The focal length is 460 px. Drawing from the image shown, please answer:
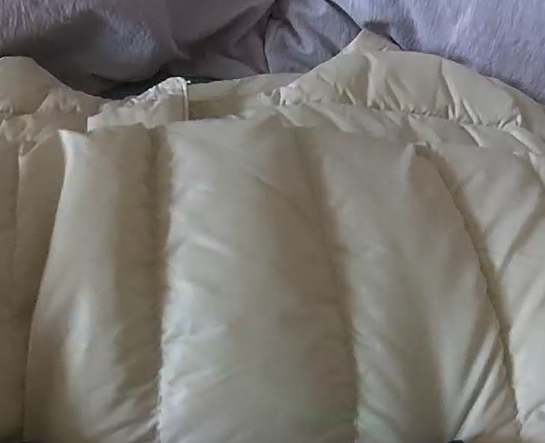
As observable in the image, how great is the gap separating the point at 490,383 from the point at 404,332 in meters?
0.029

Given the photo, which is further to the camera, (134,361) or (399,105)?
(399,105)

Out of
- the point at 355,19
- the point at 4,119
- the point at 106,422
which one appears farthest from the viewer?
the point at 355,19

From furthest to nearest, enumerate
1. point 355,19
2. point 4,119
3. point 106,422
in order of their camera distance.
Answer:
1. point 355,19
2. point 4,119
3. point 106,422

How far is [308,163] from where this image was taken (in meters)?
0.134

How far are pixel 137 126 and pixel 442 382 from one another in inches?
4.40

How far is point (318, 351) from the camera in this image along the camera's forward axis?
0.103m

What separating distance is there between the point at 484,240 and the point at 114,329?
0.111 m

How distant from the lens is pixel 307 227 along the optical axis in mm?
120

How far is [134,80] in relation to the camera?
0.833 ft

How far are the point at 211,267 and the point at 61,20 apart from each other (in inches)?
7.01

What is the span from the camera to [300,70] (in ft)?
0.869

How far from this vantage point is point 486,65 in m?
0.232

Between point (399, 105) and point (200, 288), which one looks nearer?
point (200, 288)

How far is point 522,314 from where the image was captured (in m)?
0.119

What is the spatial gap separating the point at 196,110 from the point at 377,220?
0.096 meters

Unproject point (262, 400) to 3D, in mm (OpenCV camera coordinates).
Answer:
(-2, 39, 94)

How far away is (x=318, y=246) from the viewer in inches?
4.64

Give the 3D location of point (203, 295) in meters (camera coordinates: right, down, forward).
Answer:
(-0.016, 0.017, 0.105)

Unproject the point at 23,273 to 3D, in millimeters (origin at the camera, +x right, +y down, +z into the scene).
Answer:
(-62, 11, 102)

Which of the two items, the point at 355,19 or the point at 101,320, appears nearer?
the point at 101,320

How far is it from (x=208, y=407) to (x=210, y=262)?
0.113 feet

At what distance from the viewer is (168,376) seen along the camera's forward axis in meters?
0.096
